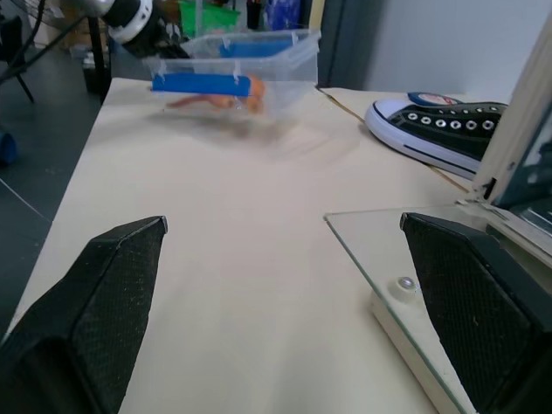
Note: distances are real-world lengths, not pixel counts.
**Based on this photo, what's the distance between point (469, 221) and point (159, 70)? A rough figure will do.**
I'd say 38 centimetres.

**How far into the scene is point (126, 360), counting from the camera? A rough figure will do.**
I'd say 7 centimetres.

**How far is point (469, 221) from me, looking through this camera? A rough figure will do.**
Looks like 31 centimetres.

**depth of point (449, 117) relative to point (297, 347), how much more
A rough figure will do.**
By about 27 centimetres.

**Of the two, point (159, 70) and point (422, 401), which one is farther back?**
Point (159, 70) is further away.

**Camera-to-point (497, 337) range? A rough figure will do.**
Maybe 6 centimetres.

